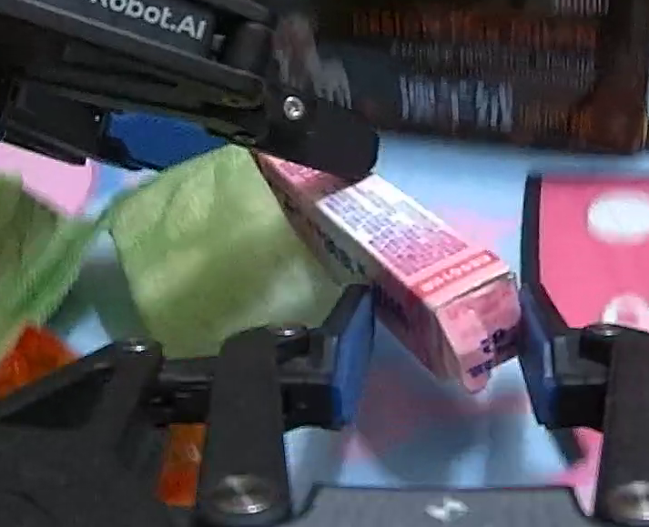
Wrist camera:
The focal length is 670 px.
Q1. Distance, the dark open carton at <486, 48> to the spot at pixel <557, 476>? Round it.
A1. 0.16 m

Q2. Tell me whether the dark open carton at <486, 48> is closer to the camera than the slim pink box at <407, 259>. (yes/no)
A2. no

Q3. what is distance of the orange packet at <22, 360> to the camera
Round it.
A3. 0.17 m

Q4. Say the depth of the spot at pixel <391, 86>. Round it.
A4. 0.27 m

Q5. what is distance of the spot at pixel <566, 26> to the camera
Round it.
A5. 0.22 m

